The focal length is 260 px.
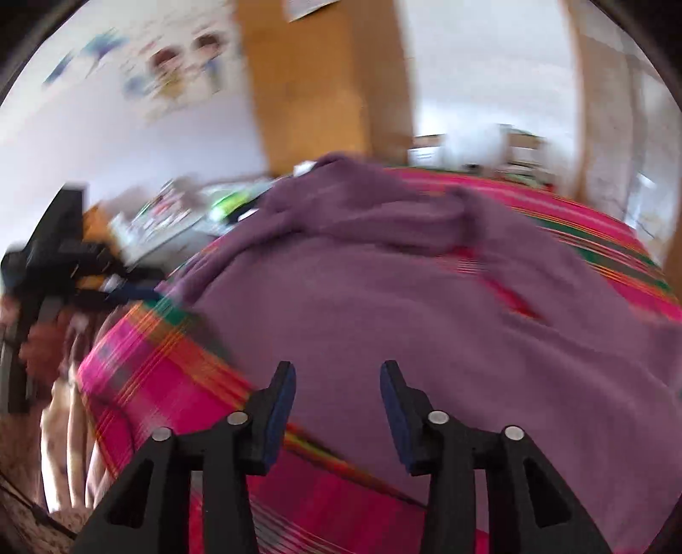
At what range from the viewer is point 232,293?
0.25 meters

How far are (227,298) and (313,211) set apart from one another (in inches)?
5.69

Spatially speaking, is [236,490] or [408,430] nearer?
[236,490]

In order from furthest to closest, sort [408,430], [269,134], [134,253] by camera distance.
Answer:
[269,134]
[134,253]
[408,430]

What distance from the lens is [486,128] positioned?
1003 millimetres

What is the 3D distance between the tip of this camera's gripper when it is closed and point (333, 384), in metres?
0.04

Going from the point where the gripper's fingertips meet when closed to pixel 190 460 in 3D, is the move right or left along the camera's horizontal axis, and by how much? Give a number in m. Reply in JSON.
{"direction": "left", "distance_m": 0.047}

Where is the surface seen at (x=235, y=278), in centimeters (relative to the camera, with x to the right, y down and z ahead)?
(-11.0, -2.1, 26.4)

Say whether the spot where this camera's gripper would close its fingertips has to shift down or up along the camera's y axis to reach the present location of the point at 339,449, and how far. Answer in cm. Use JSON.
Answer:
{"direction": "down", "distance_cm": 5.3}

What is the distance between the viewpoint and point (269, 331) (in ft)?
0.71

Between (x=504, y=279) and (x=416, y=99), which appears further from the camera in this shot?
(x=416, y=99)

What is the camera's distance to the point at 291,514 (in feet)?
0.35

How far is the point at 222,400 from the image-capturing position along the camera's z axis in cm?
17.5

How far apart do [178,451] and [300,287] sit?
199 mm

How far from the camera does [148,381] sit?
0.19 m

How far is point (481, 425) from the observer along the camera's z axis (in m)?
0.12

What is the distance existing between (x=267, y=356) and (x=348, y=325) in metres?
0.07

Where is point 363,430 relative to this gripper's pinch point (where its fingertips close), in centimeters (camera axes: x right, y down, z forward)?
(1.4, 4.3, 1.3)

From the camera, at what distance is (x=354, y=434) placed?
0.14 m

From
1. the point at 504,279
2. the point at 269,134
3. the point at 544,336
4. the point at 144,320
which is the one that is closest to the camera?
the point at 544,336

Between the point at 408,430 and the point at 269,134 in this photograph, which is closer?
the point at 408,430

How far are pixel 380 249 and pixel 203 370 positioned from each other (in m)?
0.21

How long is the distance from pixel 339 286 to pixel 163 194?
4.539 ft

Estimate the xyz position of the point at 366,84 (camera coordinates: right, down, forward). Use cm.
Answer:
(12.8, -96.5, 87.4)

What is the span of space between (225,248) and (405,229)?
0.20m

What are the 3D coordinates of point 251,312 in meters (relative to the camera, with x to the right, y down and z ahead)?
(-0.081, 0.013, 0.236)

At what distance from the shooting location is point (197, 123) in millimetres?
1103
